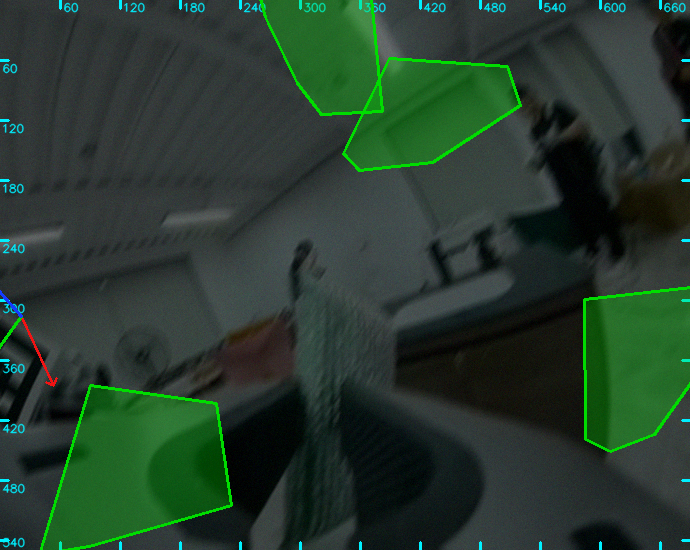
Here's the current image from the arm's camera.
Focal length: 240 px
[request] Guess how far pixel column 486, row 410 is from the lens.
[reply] Pixel column 486, row 410 sits 2.1 feet from the camera.
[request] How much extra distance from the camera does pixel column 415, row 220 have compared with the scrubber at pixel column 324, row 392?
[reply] Taking the scrubber at pixel column 324, row 392 as the reference, pixel column 415, row 220 is farther away by 11.1 feet.
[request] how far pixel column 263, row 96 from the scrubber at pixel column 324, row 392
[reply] As the crow flies, pixel column 263, row 96 to the scrubber at pixel column 324, row 392 is 9.1 feet.
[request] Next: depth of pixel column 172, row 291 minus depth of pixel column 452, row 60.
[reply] With pixel column 452, row 60 set to zero depth, pixel column 172, row 291 sits at 5.0 feet.
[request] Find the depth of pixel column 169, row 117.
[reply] Looking through the camera, pixel column 169, row 117 is about 5.3 feet away.
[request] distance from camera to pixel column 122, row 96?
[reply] The picture puts pixel column 122, row 96 at a depth of 3.7 feet.
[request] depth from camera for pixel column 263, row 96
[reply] The distance between the camera and pixel column 263, row 96 comes out to 6.6 feet.
